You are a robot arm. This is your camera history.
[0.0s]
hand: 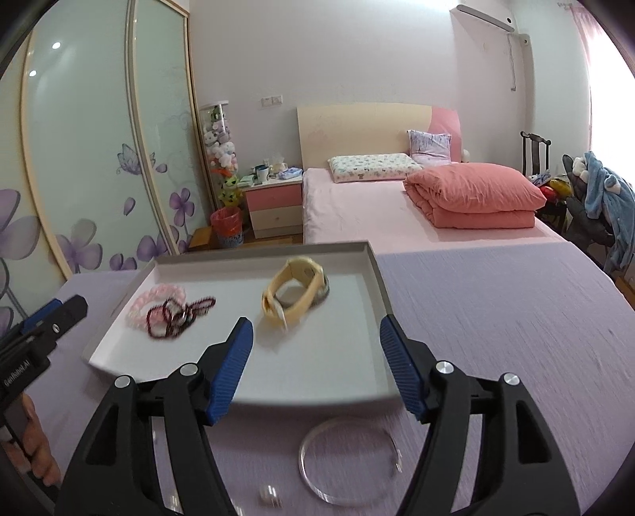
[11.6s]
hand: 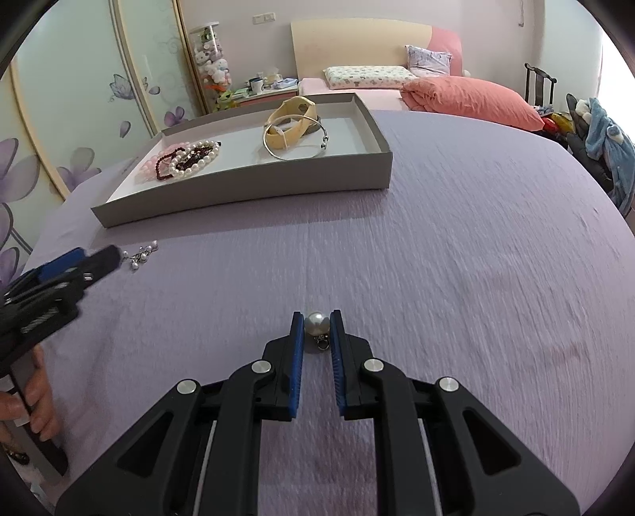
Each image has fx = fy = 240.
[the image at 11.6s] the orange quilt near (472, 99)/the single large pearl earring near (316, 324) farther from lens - The orange quilt.
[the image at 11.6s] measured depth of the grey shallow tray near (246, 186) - 19 cm.
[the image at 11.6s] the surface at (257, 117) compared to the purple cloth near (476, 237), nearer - The purple cloth near (476, 237).
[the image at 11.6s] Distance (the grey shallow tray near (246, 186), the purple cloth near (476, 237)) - 19 cm.
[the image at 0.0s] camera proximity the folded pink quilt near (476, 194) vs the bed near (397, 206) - The folded pink quilt.
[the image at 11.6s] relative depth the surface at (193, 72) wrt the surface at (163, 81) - 34 cm.
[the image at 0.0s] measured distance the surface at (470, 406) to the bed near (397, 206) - 131 cm.
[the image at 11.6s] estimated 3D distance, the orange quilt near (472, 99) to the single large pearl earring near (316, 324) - 121 cm.
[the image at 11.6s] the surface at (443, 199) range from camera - 18 cm.
